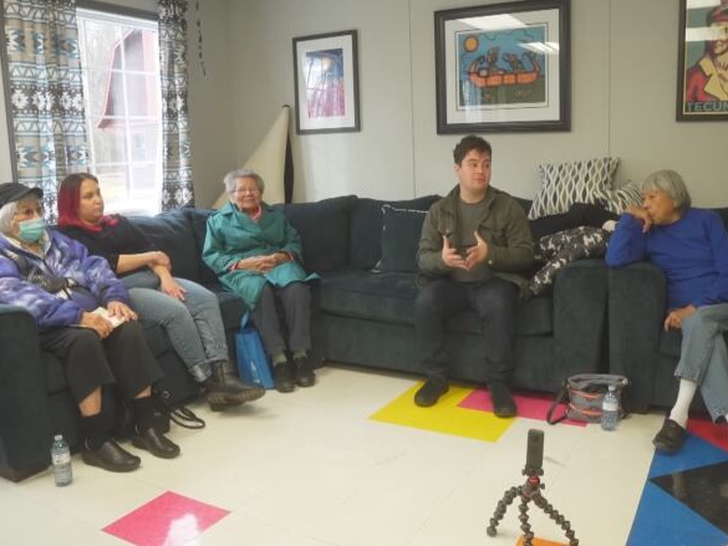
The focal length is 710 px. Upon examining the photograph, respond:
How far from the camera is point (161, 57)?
4454 mm

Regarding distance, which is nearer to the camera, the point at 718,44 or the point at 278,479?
the point at 278,479

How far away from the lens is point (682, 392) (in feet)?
8.67

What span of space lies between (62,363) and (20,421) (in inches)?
9.7

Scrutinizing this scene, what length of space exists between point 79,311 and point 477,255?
165 cm

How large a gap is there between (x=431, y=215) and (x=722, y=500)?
173 centimetres

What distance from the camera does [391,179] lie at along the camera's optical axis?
450cm

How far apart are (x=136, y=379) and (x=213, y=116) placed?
8.72 feet

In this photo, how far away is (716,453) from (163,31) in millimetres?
3832

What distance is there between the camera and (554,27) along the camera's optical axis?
380cm

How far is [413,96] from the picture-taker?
4334 millimetres

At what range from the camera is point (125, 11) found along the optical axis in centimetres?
423

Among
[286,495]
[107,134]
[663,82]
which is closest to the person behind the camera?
[286,495]

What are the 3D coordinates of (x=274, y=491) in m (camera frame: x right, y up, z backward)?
(-0.31, -0.75, -2.43)

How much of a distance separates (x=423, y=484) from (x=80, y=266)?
1.66 meters

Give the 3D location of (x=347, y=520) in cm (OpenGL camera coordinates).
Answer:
(-5, -78, -222)

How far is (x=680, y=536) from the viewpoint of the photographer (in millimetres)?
2037

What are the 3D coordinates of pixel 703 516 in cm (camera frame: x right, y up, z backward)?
(104, -75, -214)

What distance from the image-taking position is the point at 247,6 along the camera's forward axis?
490 cm

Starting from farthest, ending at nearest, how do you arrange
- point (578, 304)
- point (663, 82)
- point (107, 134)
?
point (107, 134) → point (663, 82) → point (578, 304)

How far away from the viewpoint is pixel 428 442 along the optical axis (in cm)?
277

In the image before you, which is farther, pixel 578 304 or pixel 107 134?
pixel 107 134
